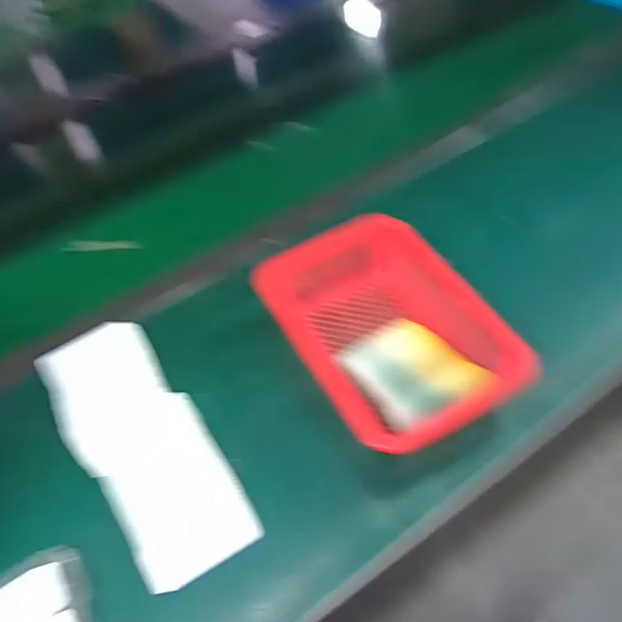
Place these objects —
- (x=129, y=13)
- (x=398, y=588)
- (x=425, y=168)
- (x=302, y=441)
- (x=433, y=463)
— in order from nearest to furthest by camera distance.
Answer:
(x=433, y=463), (x=302, y=441), (x=425, y=168), (x=398, y=588), (x=129, y=13)

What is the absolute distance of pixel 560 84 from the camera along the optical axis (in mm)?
822

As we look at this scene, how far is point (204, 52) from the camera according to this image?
1.335 meters

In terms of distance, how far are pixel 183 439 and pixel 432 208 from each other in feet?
2.615

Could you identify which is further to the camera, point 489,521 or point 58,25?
point 58,25

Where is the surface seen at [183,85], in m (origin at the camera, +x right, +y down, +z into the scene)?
(-0.330, -0.581, 1.370)

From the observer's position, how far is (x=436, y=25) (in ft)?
3.594

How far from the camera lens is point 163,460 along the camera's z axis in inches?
16.71

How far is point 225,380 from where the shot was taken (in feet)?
1.590

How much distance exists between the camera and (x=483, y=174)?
0.956 metres

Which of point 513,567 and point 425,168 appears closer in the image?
point 425,168

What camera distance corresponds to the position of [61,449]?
44.4 cm

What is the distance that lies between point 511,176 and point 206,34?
0.870m

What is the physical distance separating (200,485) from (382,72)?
105.6cm

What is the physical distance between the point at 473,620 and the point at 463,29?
1.255 metres

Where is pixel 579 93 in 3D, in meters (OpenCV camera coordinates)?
(0.415, -0.330, 0.781)

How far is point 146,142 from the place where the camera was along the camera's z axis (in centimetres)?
139.9

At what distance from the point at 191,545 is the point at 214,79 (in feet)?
4.160

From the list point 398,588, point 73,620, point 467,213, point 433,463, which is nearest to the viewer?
point 73,620

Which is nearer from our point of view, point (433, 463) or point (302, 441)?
point (433, 463)

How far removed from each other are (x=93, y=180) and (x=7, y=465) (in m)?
1.087

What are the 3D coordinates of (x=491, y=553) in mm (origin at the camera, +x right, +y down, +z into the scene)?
(419, 560, 1070)

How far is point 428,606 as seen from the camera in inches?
42.89
